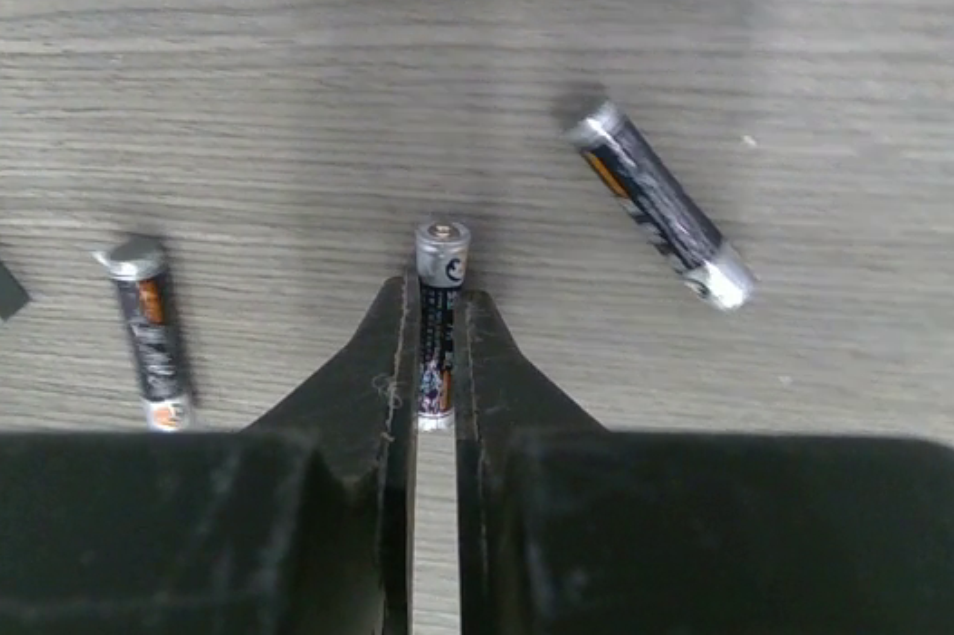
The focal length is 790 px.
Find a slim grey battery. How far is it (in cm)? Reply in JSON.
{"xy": [618, 152], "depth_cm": 12.6}
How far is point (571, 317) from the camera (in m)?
0.150
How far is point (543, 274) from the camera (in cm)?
14.7
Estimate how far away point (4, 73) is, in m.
0.146
